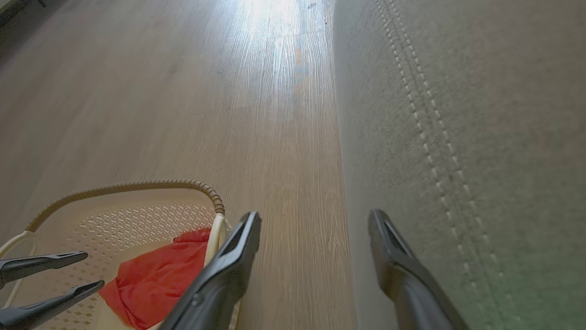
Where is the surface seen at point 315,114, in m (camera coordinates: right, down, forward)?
(0.052, -0.117, 0.634)

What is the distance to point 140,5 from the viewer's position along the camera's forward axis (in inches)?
49.45

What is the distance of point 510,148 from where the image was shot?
0.098 meters

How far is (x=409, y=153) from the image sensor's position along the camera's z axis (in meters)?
0.138

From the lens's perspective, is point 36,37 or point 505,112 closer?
point 505,112

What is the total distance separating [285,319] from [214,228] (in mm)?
191

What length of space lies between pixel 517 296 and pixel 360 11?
0.832ft

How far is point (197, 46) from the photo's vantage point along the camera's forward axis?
923 millimetres

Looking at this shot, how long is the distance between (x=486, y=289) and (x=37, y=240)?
20.15 inches

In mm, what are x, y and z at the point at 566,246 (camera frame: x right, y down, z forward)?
(85, 25, 75)

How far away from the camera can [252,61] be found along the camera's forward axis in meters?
0.813

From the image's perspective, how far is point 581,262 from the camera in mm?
71

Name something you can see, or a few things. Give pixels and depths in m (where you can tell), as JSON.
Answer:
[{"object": "basket", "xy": [127, 186]}, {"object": "seat", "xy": [535, 143], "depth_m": 0.094}]

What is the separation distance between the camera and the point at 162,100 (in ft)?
2.546

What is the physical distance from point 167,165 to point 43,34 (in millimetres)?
1246

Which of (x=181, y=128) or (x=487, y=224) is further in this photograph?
(x=181, y=128)

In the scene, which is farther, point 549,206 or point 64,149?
point 64,149

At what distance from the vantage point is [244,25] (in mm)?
952
